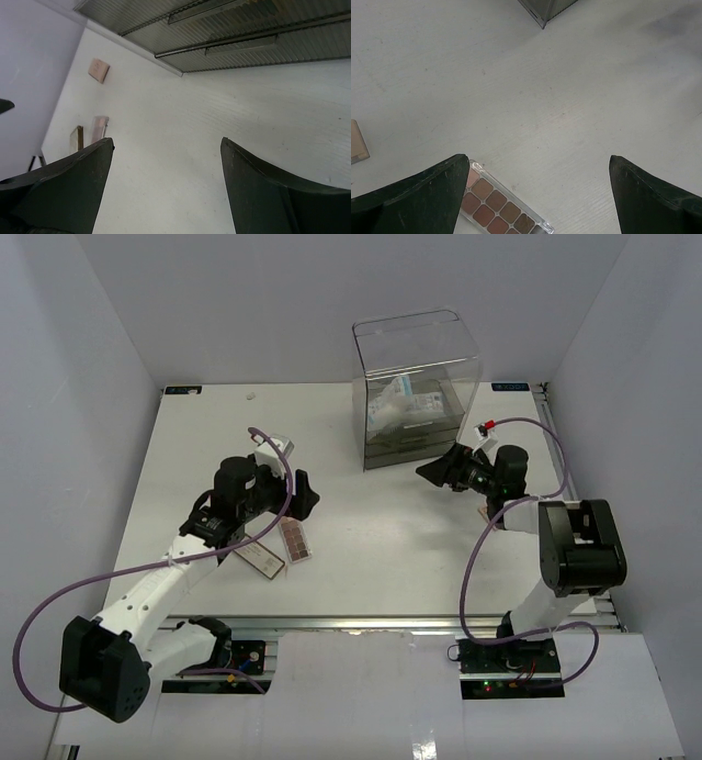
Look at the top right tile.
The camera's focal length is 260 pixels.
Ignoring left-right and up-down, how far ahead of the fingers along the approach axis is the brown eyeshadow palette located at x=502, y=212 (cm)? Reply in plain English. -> It's 3 centimeters.
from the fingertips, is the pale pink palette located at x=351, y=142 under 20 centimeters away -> no
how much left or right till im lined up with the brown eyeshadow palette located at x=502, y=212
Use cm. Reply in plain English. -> Should be 5 centimeters to the left.
